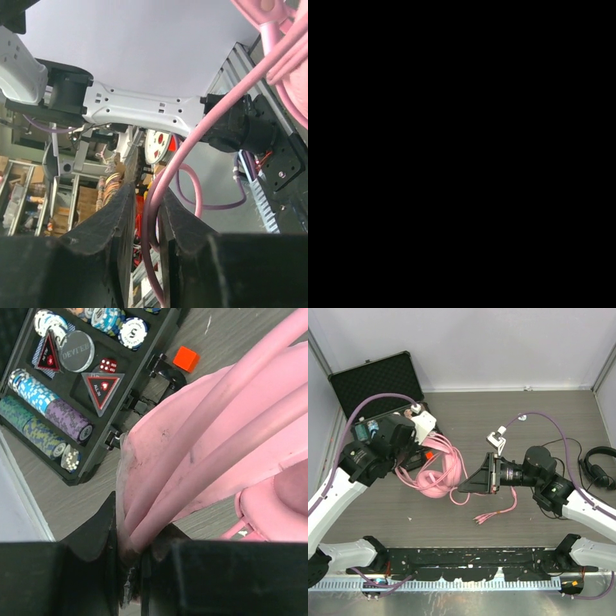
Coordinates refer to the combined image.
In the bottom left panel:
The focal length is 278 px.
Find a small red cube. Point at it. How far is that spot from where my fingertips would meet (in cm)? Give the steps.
Where the fingertips would meet: at (129, 497), depth ≈ 14.9 cm
Small red cube: at (186, 358), depth ≈ 37.1 cm
Forward = object depth − fingertip depth = 37.1 − 14.9 = 22.2 cm
Right of the fingertips ≈ 7.3 cm
Down from the fingertips ≈ -15.9 cm
Straight-line distance = √(forward² + right² + down²) = √(22.2² + 7.3² + (-15.9)²) = 28.3 cm
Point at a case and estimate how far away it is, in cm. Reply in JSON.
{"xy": [9, 346], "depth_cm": 46.1}
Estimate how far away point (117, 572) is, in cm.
10.2
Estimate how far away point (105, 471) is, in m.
0.472
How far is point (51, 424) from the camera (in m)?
0.441
